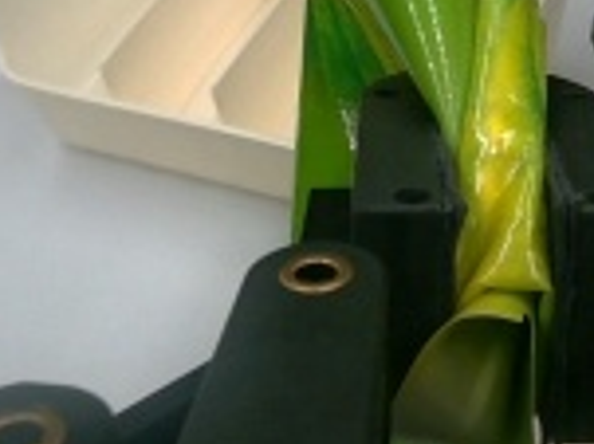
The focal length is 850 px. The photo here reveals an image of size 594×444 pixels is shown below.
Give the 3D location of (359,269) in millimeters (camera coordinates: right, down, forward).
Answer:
(6, 4, 80)

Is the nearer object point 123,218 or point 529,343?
point 529,343

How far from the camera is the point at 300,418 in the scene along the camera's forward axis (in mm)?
62

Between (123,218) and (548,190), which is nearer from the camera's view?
(548,190)

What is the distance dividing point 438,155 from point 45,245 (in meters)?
0.310

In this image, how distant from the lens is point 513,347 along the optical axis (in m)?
0.087

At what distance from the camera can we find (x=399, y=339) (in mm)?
88

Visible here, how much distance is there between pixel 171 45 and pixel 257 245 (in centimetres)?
10.4

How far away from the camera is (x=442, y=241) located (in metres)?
0.085

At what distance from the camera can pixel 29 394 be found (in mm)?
70

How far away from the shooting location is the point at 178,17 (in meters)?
0.393

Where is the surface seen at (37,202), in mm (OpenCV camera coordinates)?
(-112, -9, 395)

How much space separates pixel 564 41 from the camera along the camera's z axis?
40.8cm

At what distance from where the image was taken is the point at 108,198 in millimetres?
390

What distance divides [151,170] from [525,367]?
1.055 feet

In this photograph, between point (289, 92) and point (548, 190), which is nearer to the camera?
point (548, 190)

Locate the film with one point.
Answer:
[454,84]
